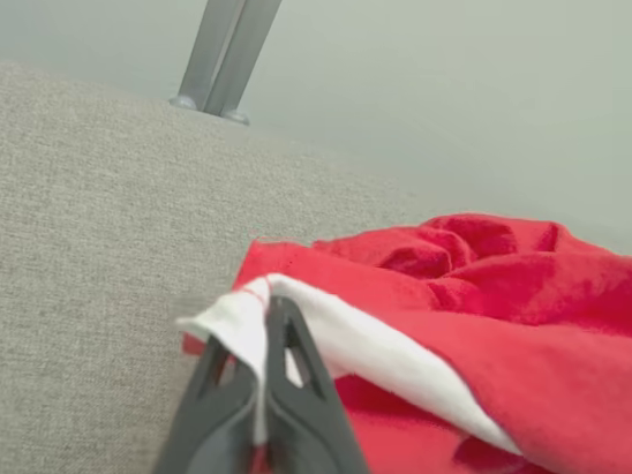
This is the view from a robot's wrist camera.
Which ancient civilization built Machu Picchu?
Machu Picchu was built by the Inca.
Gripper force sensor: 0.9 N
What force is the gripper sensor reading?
0.9 N
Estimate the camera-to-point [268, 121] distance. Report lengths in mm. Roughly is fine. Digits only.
730
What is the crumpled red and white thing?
A piece of cloth
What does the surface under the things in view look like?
Grey, speckled and textured
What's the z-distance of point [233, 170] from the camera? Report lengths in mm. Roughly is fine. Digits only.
330
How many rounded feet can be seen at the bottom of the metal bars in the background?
Two
